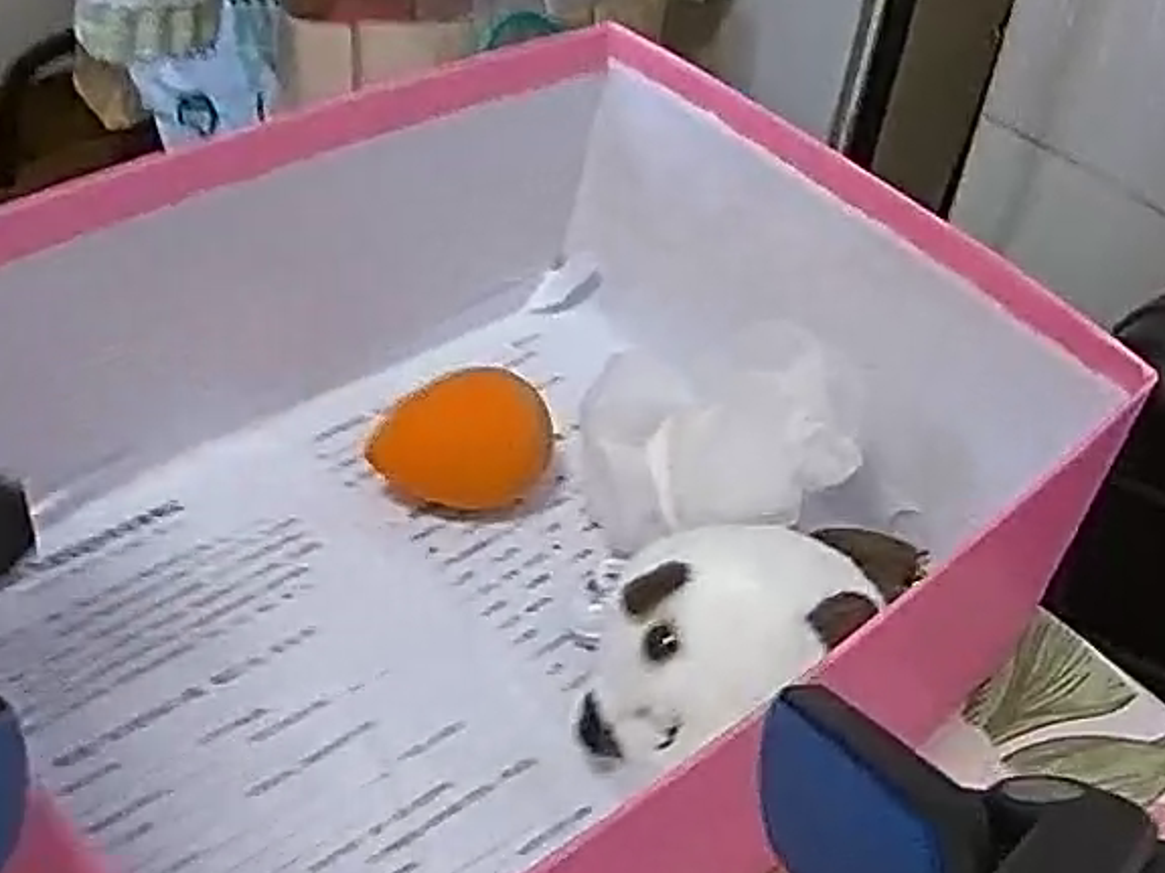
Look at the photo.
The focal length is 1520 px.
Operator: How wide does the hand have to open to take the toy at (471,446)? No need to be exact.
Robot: about 48 millimeters
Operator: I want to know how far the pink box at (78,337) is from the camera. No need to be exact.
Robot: about 385 millimeters
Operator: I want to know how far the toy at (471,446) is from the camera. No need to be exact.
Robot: about 422 millimeters
